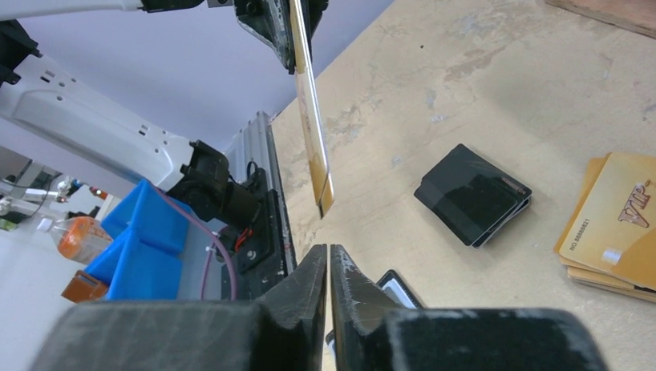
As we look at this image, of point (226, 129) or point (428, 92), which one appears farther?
point (226, 129)

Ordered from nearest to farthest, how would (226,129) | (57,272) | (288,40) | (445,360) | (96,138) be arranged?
1. (445,360)
2. (288,40)
3. (96,138)
4. (226,129)
5. (57,272)

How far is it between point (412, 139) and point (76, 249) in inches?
31.19

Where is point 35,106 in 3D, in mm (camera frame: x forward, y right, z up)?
(370, -311, 84)

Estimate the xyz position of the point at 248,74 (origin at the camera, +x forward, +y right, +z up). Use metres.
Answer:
(0.722, -0.165, 0.228)

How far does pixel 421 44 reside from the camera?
509 mm

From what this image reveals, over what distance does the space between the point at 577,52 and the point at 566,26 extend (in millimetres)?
43

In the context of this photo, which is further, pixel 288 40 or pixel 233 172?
pixel 233 172

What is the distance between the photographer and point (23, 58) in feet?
1.224

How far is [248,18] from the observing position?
0.699ft

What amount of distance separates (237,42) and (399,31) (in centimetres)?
31.2

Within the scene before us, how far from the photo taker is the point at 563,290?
0.801 ft

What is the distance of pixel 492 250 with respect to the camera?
29.3 cm

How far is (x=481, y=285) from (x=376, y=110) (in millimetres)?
295

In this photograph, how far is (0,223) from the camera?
2435mm

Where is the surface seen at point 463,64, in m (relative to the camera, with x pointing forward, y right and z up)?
(0.430, 0.167, 0.150)

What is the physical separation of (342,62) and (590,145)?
46.2cm

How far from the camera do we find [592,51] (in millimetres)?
320

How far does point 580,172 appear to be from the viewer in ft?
0.904

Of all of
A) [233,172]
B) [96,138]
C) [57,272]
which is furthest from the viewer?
[57,272]

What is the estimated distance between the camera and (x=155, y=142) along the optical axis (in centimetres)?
44.4

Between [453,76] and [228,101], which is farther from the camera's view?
[228,101]

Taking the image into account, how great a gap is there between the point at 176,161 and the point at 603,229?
447 millimetres
